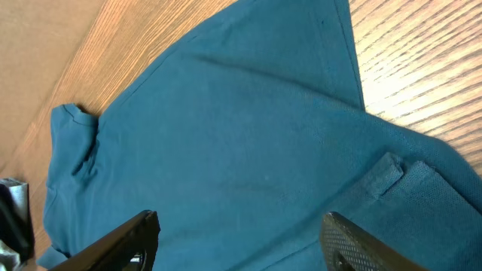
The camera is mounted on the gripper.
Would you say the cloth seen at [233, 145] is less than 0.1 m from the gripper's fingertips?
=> no
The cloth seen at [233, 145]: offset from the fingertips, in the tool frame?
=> 0.006 m left, 0.050 m down, 0.164 m forward
